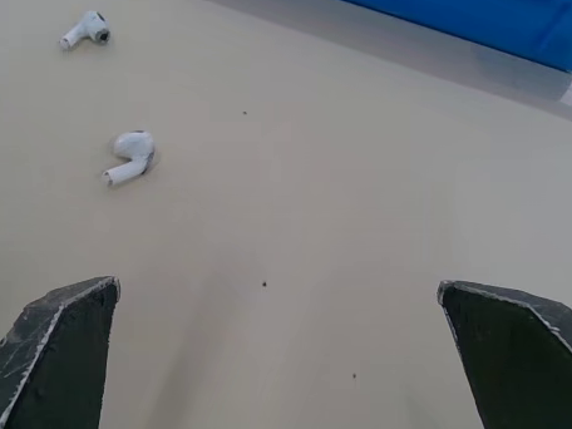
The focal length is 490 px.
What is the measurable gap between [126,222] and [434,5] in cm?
32.3

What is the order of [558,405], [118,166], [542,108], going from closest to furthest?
[558,405] → [118,166] → [542,108]

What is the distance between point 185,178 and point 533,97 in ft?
0.93

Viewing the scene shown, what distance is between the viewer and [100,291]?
91 mm

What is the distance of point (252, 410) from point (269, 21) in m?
0.26

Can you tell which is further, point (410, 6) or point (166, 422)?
point (410, 6)

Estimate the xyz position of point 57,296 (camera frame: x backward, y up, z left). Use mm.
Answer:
(-79, -14, 39)

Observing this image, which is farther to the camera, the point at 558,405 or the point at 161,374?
the point at 161,374

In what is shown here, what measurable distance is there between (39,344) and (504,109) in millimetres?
336

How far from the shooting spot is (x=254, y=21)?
0.32 m

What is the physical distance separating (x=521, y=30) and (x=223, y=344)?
36.8 centimetres

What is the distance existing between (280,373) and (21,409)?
0.330 feet

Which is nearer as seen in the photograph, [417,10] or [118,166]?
[118,166]

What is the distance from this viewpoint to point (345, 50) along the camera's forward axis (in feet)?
1.08

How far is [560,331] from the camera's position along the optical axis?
2.79 inches

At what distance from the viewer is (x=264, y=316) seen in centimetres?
16.3

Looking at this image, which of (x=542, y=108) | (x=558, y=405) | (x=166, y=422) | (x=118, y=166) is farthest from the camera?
(x=542, y=108)

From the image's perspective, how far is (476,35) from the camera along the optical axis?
1.334 feet

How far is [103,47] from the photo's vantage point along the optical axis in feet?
0.82

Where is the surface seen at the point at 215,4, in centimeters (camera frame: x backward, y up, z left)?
(-32.6, 13.7, 4.7)

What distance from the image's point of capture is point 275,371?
14.9cm

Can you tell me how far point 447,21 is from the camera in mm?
402

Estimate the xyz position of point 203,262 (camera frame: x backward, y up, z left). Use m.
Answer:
(-0.172, -0.017, 0.029)
